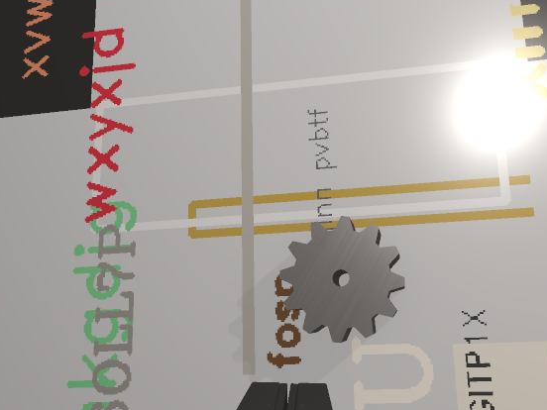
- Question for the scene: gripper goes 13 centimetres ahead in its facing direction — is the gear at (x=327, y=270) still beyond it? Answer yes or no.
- No.
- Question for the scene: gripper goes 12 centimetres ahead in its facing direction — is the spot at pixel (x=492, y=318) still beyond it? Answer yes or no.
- No.
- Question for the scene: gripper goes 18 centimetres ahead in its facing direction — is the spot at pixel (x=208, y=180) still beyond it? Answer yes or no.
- No.
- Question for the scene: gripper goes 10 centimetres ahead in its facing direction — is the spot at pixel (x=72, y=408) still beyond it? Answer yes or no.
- No.
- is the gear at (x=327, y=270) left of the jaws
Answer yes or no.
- No.
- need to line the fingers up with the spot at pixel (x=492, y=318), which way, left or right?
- Right.
